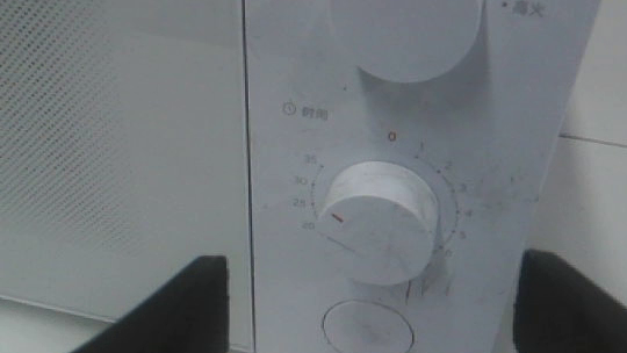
Query: Fingertips: closer than 200 mm to the round white button at pixel (x=365, y=331)? Format: JSON
Result: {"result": true}
Query: To point the jaws dead-on at the microwave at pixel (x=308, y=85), how much should they move horizontally and vertically in the tool frame in millimeters? Format: JSON Positive means right and up.
Result: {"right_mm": -17, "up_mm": 28}
Query: What is the depth gap between the gripper fingertips and the microwave, along the approach direction only in millimeters? Format: JSON
Result: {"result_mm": 64}
